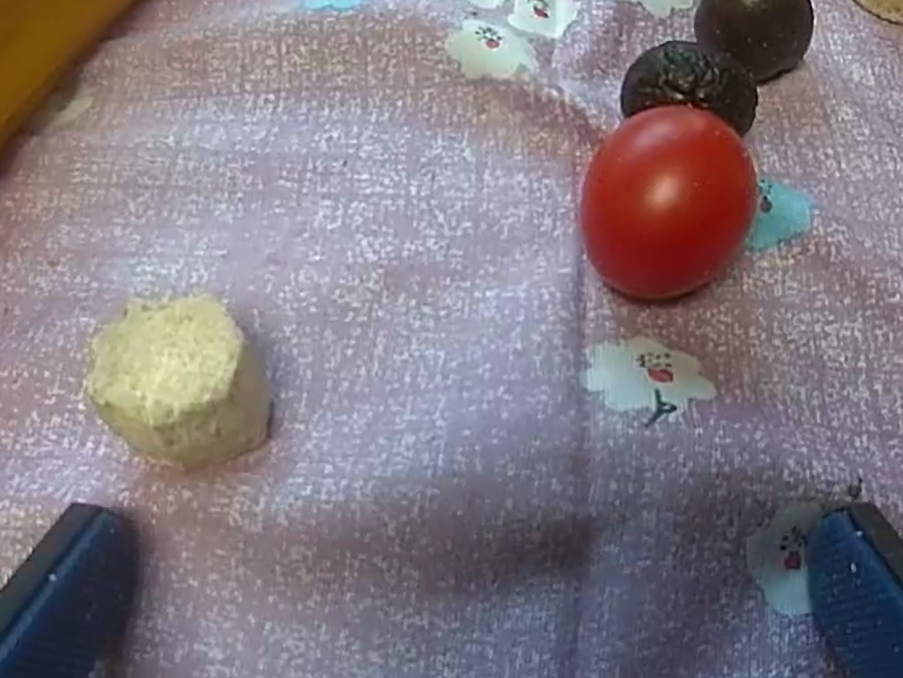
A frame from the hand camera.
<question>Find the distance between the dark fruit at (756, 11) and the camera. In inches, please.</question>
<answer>I'd estimate 6.3 inches.</answer>
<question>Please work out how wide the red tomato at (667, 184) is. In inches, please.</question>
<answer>My estimate is 1.1 inches.</answer>
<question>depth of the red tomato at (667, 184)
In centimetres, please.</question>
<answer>Around 12.2 centimetres.</answer>
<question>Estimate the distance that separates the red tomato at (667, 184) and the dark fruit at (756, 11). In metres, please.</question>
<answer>About 0.065 metres.</answer>
